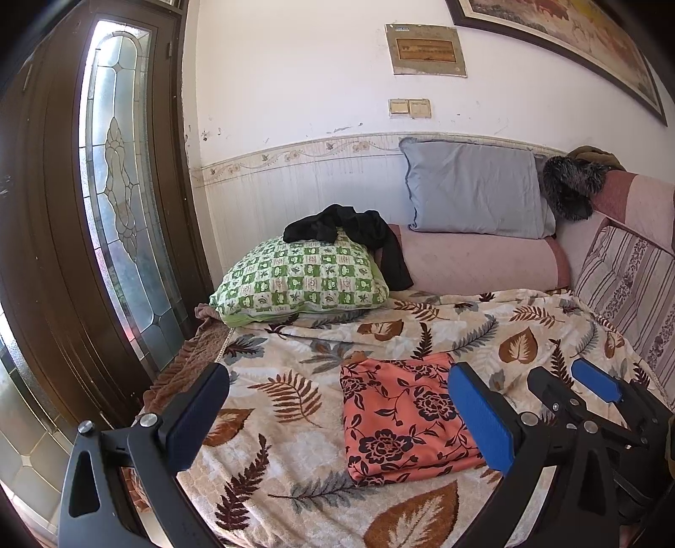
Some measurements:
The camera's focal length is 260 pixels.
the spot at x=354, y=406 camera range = 40.5 cm.
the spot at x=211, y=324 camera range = 77.1 cm.
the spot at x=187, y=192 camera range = 101.8 cm.
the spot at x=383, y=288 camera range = 75.7 cm.
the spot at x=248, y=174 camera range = 107.1 cm.
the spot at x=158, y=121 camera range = 76.0 cm.
